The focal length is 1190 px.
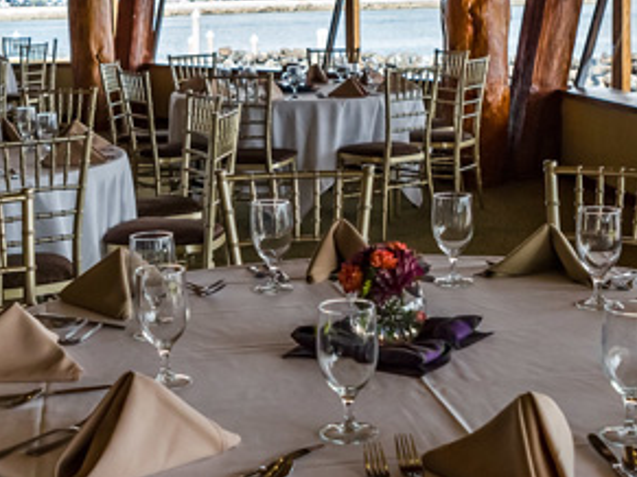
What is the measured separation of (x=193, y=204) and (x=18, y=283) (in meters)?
1.34

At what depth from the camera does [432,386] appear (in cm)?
202

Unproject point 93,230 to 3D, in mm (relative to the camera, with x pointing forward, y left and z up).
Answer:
(4743, 904, 31)

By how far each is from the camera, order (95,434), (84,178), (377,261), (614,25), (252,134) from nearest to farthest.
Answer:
(95,434)
(377,261)
(84,178)
(252,134)
(614,25)

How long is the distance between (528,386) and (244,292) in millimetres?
837

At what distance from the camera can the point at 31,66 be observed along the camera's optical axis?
1172cm

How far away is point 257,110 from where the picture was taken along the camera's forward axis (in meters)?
7.23

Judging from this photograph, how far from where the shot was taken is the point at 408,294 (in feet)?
7.28

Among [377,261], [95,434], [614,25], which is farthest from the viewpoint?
[614,25]

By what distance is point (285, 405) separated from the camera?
1.94 meters

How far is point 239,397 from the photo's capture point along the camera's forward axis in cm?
198

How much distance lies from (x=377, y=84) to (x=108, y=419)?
6.79 meters

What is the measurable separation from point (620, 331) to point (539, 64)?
6979mm

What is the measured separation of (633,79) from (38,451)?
7.79 metres

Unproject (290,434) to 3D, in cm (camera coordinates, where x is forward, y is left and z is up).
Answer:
(182, 4, -30)

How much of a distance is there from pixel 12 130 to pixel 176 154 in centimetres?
268

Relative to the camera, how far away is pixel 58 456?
1.72 metres

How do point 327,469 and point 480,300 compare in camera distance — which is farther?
point 480,300

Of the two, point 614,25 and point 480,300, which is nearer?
point 480,300

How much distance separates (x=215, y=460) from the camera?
171cm

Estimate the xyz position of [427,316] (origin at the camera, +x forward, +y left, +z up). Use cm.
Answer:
(241, -22, -16)

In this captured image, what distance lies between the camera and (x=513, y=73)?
8.69m

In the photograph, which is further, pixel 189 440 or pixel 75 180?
pixel 75 180
